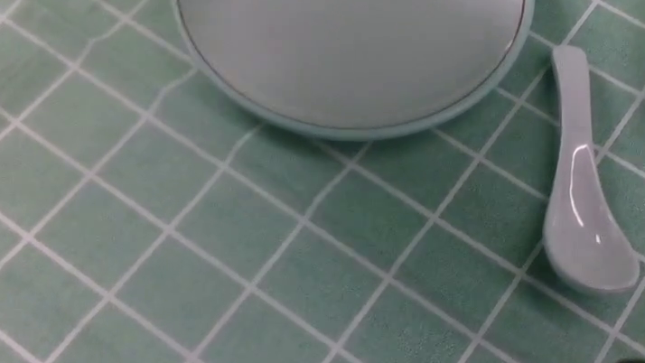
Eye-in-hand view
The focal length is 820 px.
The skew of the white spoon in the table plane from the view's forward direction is 2 deg.
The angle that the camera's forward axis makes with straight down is 26 deg.
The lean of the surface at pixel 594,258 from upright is 64 deg.
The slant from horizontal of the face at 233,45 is 13 deg.
